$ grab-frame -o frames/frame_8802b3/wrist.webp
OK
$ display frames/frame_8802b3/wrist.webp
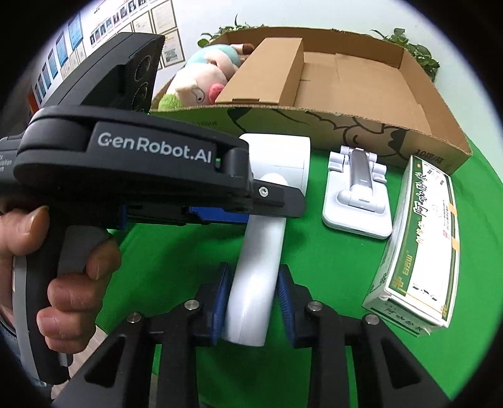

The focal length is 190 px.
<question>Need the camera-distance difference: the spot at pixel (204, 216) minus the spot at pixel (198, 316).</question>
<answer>63 mm</answer>
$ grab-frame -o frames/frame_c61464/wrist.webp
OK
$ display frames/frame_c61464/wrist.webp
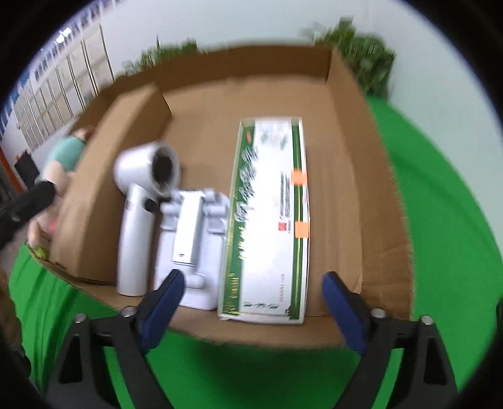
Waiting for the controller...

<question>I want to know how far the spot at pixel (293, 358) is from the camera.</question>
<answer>131 mm</answer>
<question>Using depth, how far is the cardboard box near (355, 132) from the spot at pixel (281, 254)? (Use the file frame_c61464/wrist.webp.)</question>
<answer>147 mm</answer>
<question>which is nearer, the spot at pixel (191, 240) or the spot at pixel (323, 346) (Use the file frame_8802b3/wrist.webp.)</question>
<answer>The spot at pixel (323, 346)</answer>
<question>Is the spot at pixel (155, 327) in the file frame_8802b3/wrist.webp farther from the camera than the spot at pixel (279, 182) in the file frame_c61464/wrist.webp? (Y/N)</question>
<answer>N</answer>
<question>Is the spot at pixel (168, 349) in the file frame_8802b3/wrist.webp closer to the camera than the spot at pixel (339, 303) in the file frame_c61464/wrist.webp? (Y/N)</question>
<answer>Y</answer>
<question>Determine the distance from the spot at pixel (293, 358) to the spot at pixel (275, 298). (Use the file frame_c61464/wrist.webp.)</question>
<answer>64 mm</answer>
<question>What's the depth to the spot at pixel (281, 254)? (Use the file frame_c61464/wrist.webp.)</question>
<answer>142 mm</answer>
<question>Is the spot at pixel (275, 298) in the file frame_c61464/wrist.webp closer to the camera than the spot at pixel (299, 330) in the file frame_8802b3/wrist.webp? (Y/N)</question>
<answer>N</answer>
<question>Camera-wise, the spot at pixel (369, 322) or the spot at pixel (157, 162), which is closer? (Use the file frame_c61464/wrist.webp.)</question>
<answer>The spot at pixel (369, 322)</answer>
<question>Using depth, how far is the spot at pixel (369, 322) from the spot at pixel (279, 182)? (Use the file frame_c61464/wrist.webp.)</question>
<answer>125 mm</answer>
